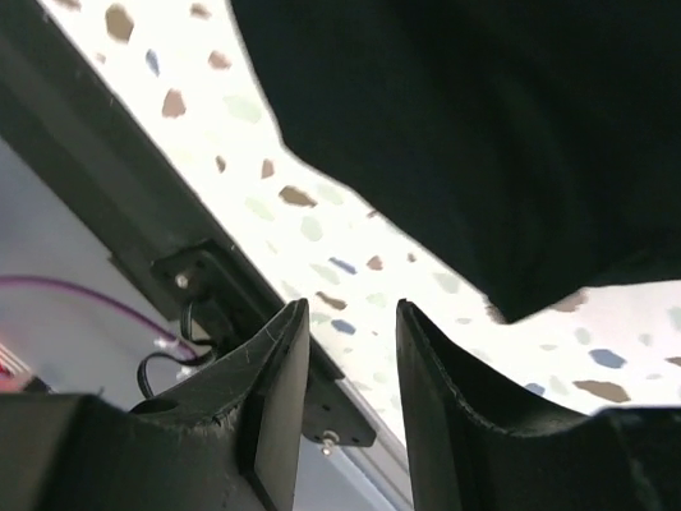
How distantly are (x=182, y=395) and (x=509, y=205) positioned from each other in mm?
150

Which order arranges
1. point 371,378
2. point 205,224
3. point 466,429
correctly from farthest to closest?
point 371,378 → point 205,224 → point 466,429

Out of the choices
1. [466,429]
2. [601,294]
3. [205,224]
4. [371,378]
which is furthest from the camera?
[371,378]

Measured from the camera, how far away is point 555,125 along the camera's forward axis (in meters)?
0.169

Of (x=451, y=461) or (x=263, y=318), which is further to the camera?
(x=263, y=318)

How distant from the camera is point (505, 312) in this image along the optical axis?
0.229 meters

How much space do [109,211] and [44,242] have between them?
0.108 meters

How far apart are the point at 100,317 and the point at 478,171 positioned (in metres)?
0.377

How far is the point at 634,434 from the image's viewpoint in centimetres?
3.2

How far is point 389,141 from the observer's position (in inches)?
7.78

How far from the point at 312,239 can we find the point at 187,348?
160 mm

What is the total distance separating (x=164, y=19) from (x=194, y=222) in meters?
0.117

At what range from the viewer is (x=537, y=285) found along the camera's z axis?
212mm

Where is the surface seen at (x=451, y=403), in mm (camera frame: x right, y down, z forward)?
(17, 23, 77)

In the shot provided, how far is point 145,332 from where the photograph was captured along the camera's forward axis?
42.7 cm

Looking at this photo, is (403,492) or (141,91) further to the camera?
(403,492)

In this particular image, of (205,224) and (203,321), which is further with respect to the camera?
(203,321)

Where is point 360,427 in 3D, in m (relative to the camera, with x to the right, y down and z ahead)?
(0.015, 0.128, 0.374)

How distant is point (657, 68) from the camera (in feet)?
0.476

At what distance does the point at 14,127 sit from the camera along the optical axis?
30.4 centimetres

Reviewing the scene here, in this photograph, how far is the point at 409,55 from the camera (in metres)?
0.172

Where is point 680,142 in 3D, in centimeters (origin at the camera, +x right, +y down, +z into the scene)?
(10.9, -3.6, 15.5)

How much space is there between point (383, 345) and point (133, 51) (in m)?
0.206
